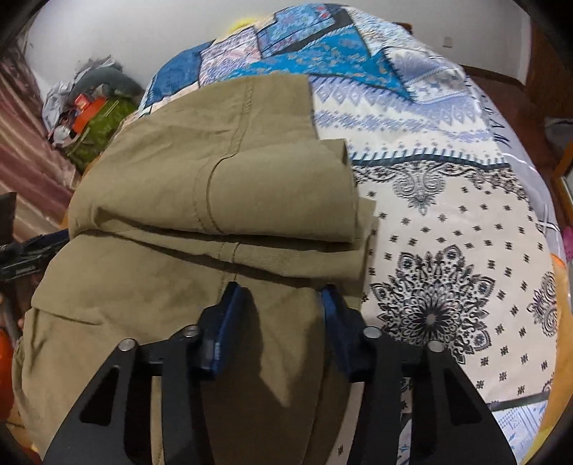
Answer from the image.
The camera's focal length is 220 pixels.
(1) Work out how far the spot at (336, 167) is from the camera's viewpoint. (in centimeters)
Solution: 10cm
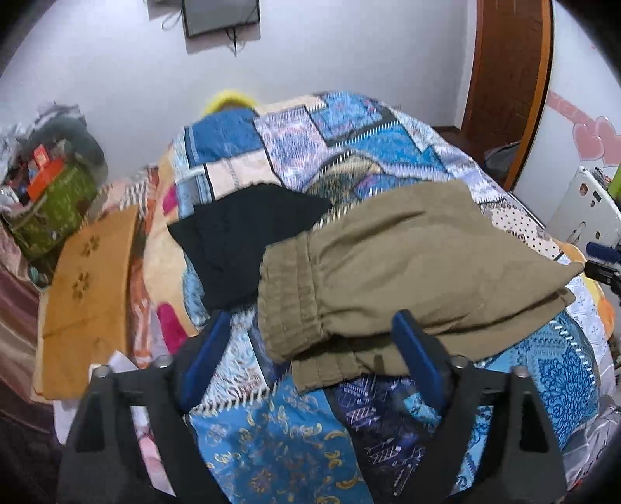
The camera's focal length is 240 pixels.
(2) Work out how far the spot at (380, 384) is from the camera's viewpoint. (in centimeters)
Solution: 16cm
